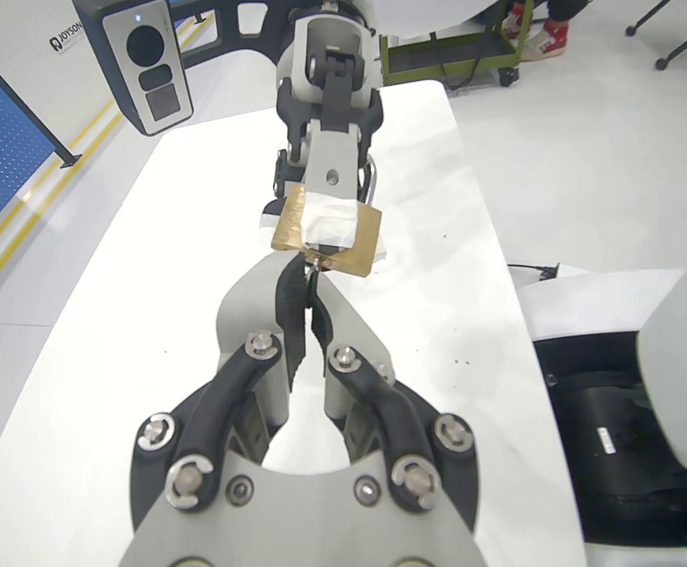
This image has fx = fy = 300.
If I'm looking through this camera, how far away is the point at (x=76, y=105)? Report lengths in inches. Measured from the camera, the point at (x=76, y=105) is 75.2 in away.
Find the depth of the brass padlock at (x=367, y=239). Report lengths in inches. The distance between the camera and the brass padlock at (x=367, y=239) comes out to 5.2 in.
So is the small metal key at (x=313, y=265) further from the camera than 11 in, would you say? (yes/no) No.
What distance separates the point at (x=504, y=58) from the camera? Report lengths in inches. As far as I can tell, the point at (x=504, y=58) is 59.9 in from the camera.
